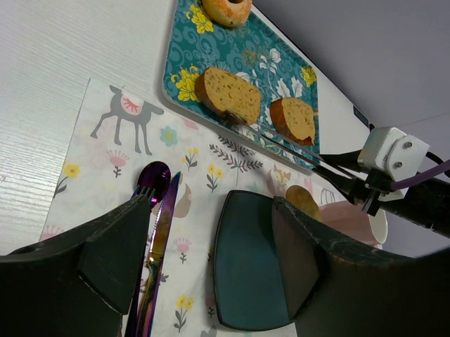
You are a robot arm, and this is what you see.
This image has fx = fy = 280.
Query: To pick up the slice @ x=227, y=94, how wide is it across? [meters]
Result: ~0.069 meters
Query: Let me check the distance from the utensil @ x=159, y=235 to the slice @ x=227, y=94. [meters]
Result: ~0.220 meters
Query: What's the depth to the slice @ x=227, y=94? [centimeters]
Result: ~40.3 centimeters
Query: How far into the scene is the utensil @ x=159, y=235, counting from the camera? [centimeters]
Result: ~31.8 centimeters
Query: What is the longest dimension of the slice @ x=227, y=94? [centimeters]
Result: ~11.0 centimeters
